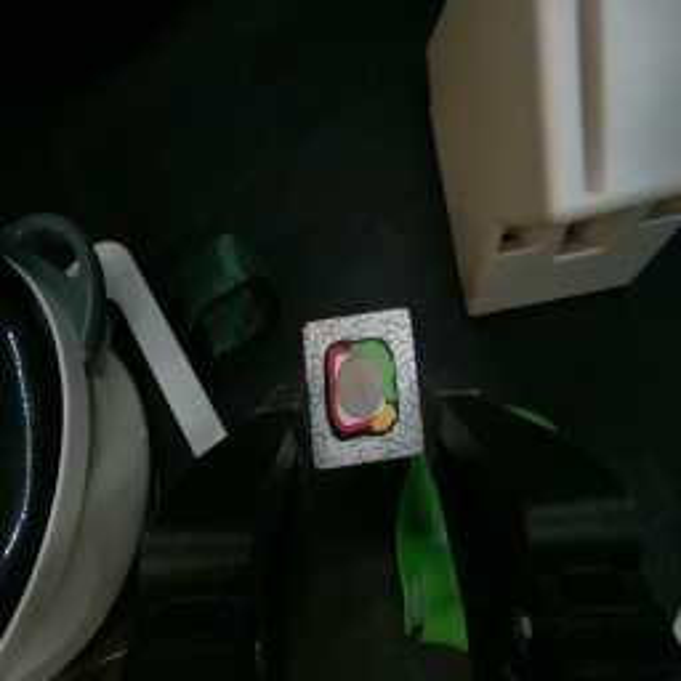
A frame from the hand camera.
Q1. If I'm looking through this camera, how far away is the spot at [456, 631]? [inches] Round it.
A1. 6 in

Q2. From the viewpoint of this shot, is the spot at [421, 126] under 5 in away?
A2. no

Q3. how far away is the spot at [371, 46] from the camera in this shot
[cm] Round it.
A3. 25 cm

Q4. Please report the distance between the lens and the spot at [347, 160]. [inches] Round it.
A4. 9 in

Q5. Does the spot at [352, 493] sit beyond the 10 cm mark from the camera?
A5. yes

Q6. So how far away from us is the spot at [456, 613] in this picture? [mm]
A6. 157 mm

